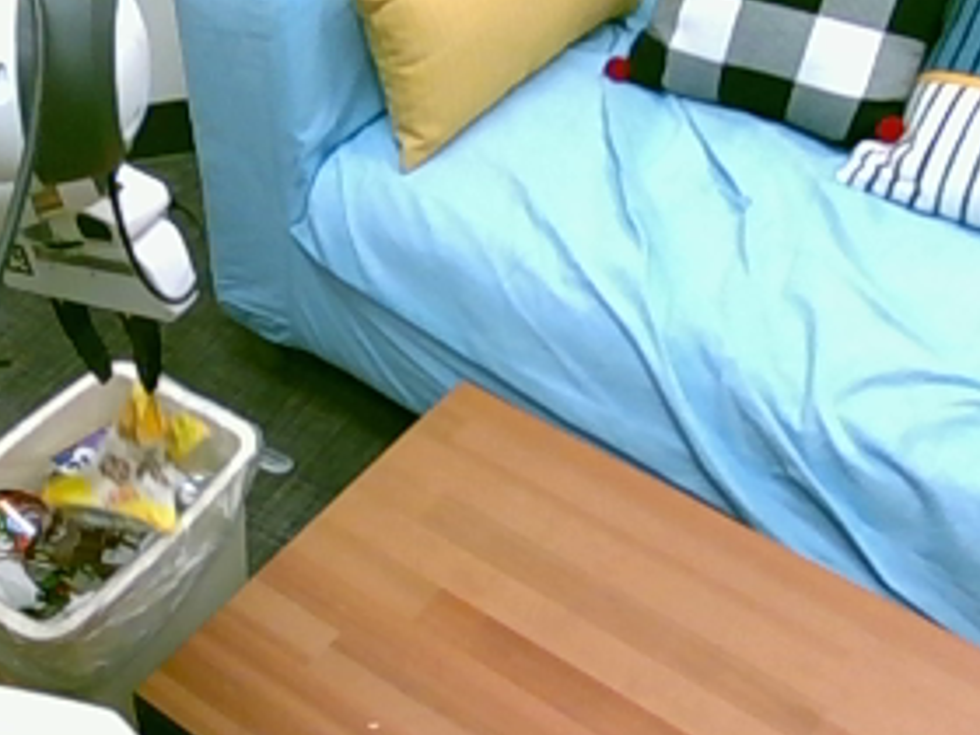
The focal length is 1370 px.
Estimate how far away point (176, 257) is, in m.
1.099
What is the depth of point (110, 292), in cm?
113.8
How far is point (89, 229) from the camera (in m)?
1.073
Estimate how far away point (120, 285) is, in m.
1.124
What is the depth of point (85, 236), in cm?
107.9
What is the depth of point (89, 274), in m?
1.138
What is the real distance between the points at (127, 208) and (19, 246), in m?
0.146
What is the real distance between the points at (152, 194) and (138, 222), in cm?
3.3
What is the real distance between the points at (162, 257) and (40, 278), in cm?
14.8
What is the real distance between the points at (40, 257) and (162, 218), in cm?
13.4
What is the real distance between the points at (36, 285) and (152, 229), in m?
0.160
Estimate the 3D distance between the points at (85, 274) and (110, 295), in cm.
2.7
